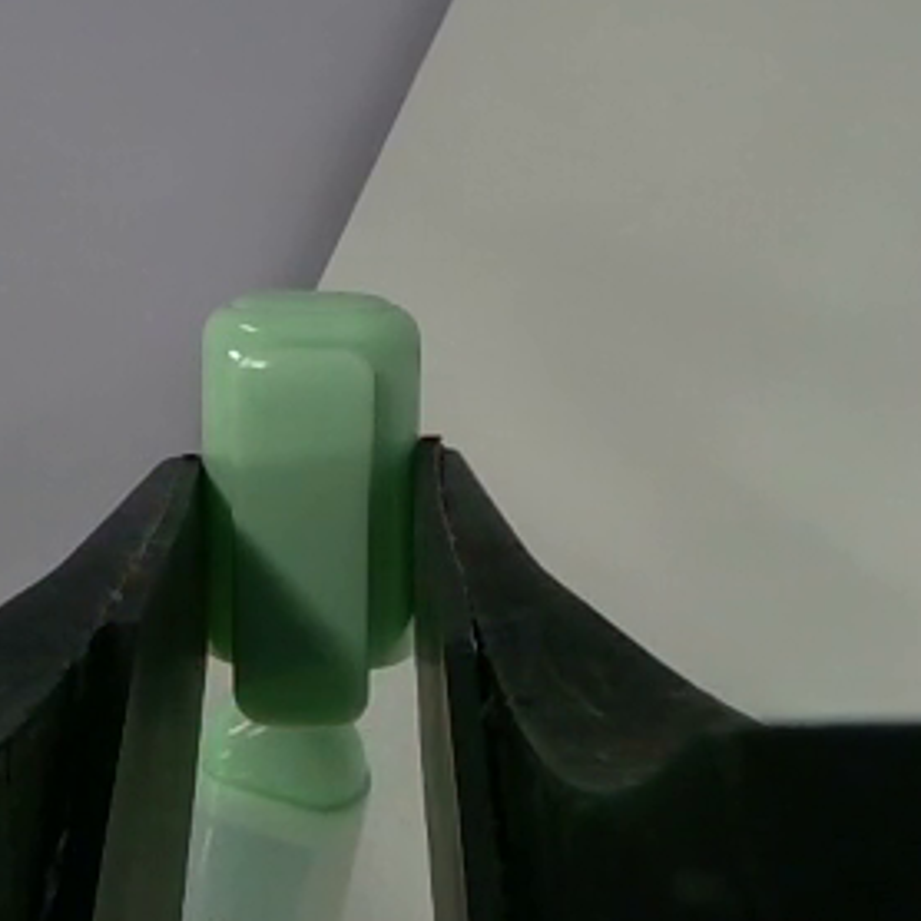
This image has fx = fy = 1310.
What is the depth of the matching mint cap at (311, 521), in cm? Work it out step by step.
Real span ~ 4.8 cm
Edge pixels: (311, 293), (311, 723)
Apparent span = 723 - 293 = 430 px
Distance from the camera = focal length * real span / apparent span = 1310 * 4.8 / 430 = 14.6 cm
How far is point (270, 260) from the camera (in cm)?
67.2
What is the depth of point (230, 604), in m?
0.142
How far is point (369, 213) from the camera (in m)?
0.643
